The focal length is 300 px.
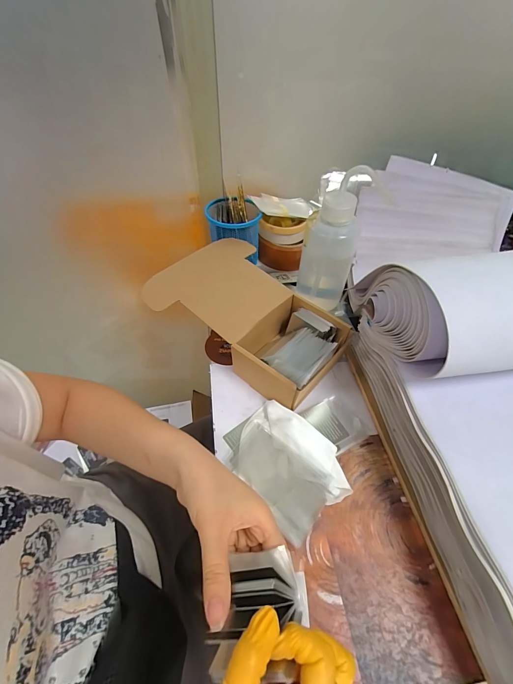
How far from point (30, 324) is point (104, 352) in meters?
0.286

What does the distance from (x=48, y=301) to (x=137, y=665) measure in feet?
3.641

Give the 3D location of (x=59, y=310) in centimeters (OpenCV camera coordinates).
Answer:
(-72.5, -11.6, 111.9)

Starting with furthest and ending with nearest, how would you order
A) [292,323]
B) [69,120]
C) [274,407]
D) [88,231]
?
[88,231] > [69,120] > [292,323] > [274,407]

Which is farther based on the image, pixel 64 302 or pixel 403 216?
pixel 64 302

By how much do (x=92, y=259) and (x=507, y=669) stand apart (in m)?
1.186

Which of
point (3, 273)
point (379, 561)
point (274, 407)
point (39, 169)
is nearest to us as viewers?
point (379, 561)

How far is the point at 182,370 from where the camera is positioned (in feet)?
3.326

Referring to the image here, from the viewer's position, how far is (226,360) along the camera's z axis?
0.419m

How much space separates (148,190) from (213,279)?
0.498 metres

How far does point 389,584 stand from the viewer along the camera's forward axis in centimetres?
27.0

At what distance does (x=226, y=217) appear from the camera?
1.626ft

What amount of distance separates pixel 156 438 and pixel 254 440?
0.104 metres

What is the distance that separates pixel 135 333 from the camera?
1.115 metres

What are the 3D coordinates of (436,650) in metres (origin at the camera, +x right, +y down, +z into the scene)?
(0.145, 0.248, 0.245)

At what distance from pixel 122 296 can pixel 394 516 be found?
1037 mm

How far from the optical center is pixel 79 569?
1.016 feet

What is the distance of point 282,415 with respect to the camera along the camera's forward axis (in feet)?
1.159

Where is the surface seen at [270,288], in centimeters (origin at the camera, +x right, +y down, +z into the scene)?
(1.9, -7.5, 42.2)

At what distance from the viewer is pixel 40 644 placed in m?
0.233

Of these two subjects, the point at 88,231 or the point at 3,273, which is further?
the point at 3,273

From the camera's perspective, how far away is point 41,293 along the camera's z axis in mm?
1081

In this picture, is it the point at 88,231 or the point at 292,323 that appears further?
the point at 88,231
